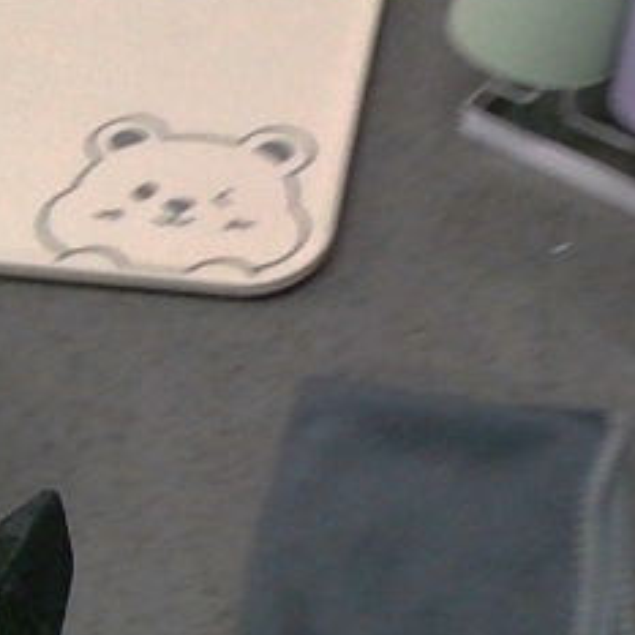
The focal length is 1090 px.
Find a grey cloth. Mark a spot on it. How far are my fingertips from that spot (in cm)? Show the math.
Where the fingertips would meet: pixel (489, 521), depth ≈ 10.0 cm
Grey cloth: pixel (437, 617), depth ≈ 34.1 cm
Forward = object depth - fingertip depth = 34.1 - 10.0 = 24.1 cm
Right of the fingertips ≈ 0.2 cm
Down from the fingertips ≈ 8.4 cm
Distance = sqrt(forward^2 + right^2 + down^2) = sqrt(24.1^2 + 0.2^2 + 8.4^2) = 25.5 cm
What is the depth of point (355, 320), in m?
0.439
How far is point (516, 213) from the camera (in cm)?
48.3
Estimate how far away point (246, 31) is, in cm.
57.4
